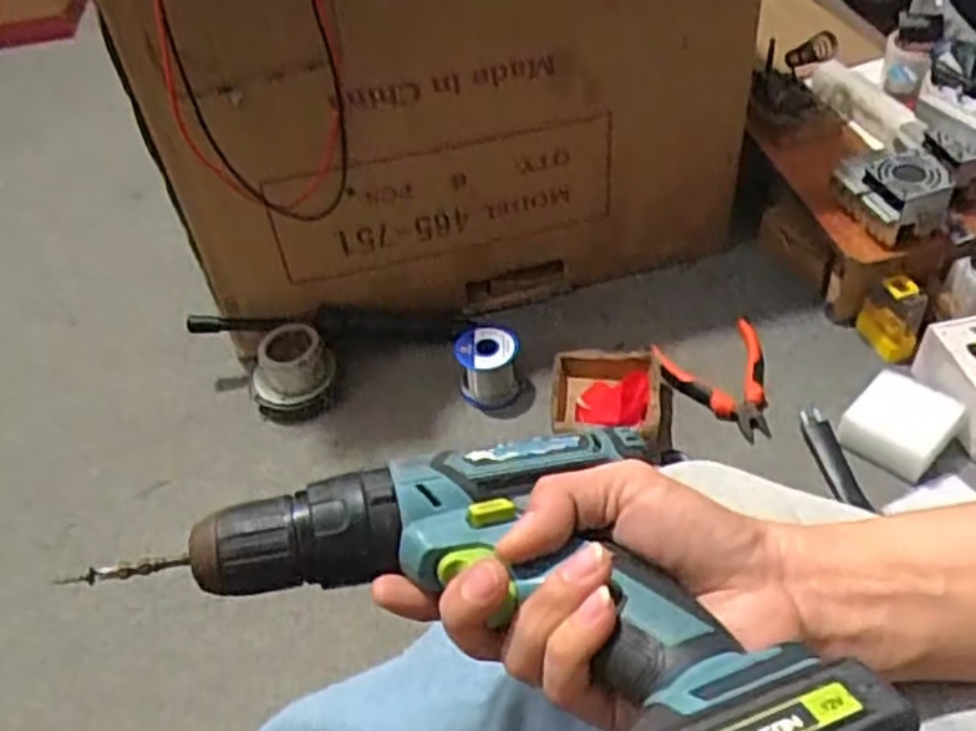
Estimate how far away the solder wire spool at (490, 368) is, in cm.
94.6
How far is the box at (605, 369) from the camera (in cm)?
90.8
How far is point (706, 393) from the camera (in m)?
0.906
